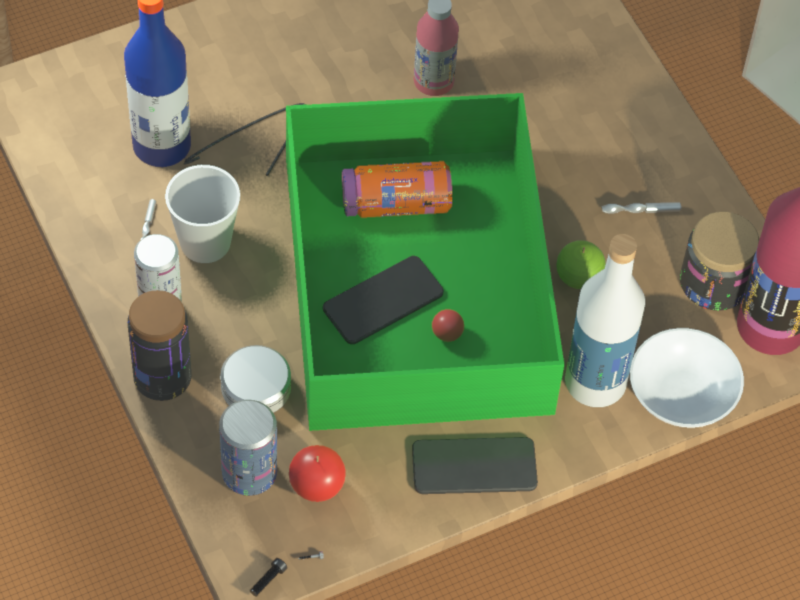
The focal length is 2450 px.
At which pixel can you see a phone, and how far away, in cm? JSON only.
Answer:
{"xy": [474, 465], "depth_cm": 293.2}

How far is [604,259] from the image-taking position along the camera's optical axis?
3058 millimetres

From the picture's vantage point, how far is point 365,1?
331.6 centimetres

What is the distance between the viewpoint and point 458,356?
3019 millimetres

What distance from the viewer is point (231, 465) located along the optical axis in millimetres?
2853

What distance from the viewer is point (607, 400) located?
2.98 meters

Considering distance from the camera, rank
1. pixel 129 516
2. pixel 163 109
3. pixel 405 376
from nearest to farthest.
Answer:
pixel 405 376
pixel 163 109
pixel 129 516

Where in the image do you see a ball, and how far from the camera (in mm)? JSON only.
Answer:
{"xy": [448, 325], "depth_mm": 2999}

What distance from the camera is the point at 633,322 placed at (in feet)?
9.32

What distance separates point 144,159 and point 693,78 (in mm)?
1345

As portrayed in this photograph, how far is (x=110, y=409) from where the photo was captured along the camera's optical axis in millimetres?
3805

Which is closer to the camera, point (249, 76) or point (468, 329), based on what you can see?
point (468, 329)

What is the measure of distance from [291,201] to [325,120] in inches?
4.46

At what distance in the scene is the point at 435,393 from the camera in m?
2.91

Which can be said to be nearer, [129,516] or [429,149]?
[429,149]

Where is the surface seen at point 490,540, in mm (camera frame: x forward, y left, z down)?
(3708, -137, 364)

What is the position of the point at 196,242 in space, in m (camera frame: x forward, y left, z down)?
(3.030, 0.252, -0.071)

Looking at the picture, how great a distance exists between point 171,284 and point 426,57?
479 mm

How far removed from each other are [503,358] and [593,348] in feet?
0.56
